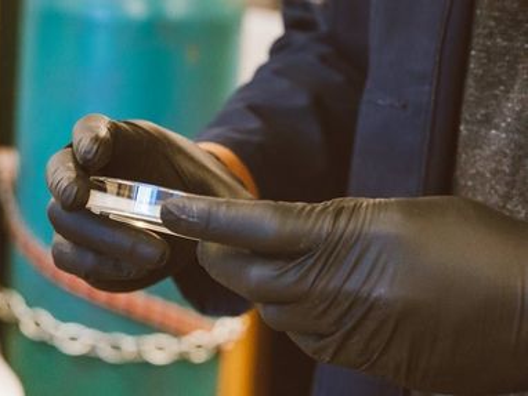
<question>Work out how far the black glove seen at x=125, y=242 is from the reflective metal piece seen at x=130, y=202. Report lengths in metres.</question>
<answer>0.056 metres</answer>
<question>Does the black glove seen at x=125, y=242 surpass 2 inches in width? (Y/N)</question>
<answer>Y</answer>
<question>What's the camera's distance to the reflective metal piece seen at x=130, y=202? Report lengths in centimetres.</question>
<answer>77.4 centimetres</answer>
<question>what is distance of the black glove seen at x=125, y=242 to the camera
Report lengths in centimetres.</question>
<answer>82.7 centimetres</answer>
